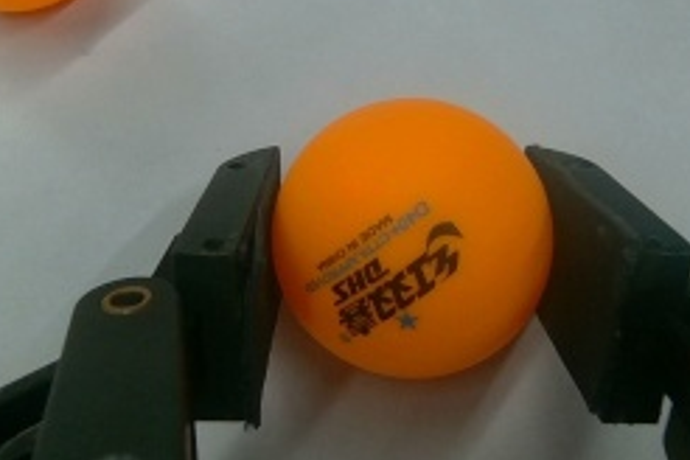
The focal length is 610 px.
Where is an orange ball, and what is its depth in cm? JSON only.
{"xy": [413, 237], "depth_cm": 6.2}
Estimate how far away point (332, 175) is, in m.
0.07
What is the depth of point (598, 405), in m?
0.08
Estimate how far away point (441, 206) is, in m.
0.06
